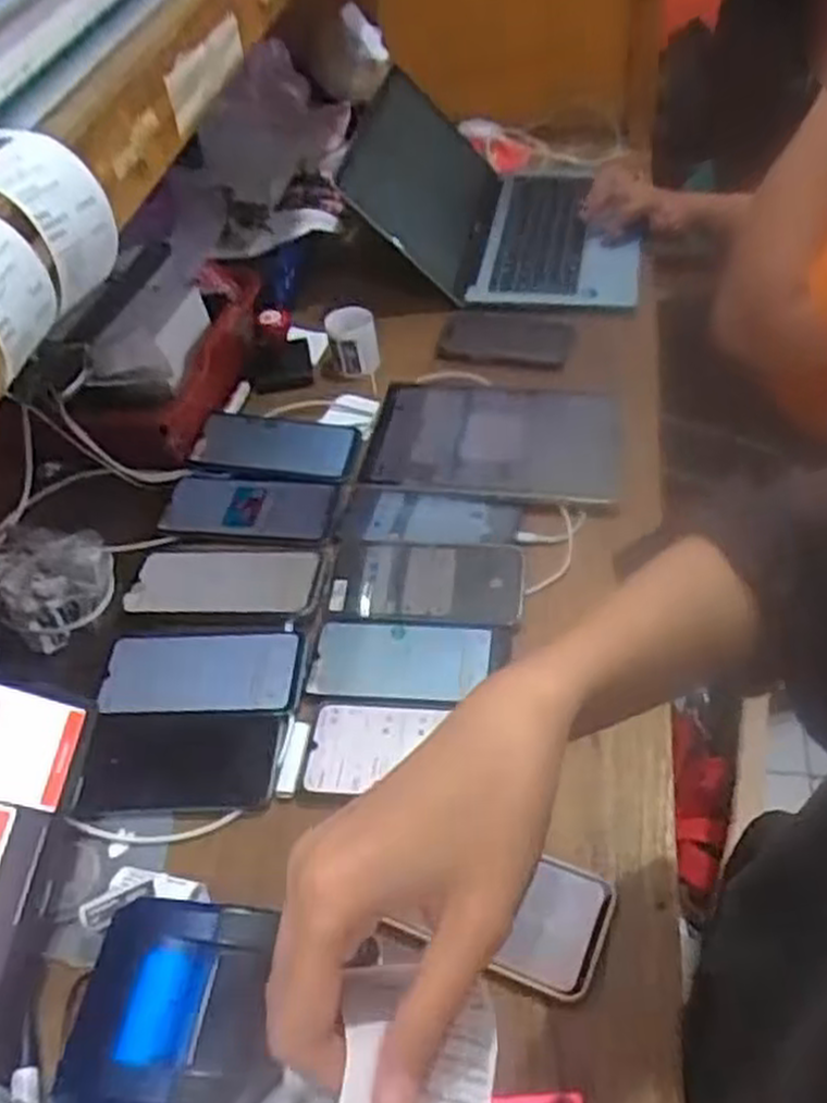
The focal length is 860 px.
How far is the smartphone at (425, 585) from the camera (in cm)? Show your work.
Opposite edges: (330, 583), (524, 588)
Real size parallel to the image plane: about 16.8 cm
Apparent size = sqrt((524 - 330)^2 + (588 - 583)^2) = 194 px
Depth = focal length * real size / apparent size = 860 * 16.8 / 194 = 74.5 cm
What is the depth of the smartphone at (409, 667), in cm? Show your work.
Opposite edges: (316, 653), (509, 661)
Real size parallel to the image plane: about 15.8 cm
Apparent size = sqrt((509 - 316)^2 + (661 - 653)^2) = 193 px
Depth = focal length * real size / apparent size = 860 * 15.8 / 193 = 70.4 cm
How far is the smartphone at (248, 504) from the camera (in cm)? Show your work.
Opposite edges: (167, 503), (334, 516)
Real size parallel to the image plane: about 15.9 cm
Apparent size = sqrt((334 - 167)^2 + (516 - 503)^2) = 168 px
Depth = focal length * real size / apparent size = 860 * 15.9 / 168 = 81.4 cm
